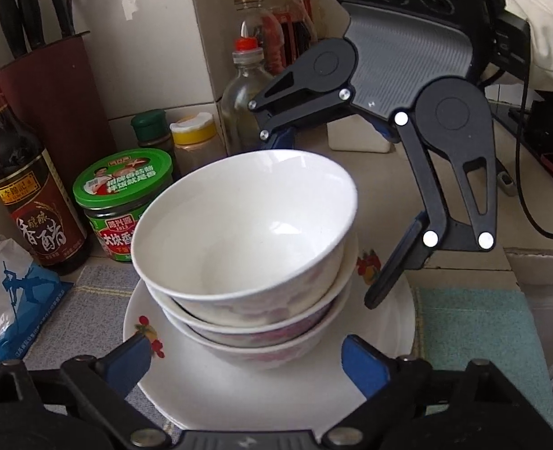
Looking through the camera, the spot at column 441, row 216 is about one hundred forty-five millimetres away.
The spot at column 205, row 90 is more remote from the camera than the spot at column 201, row 189 by one hundred eighty-one millimetres.
Measured from the camera, the spot at column 426, row 394 is ninety-five millimetres away.
From the camera's viewpoint, the farther of the spot at column 342, row 392 and the spot at column 124, row 76 is the spot at column 124, row 76.
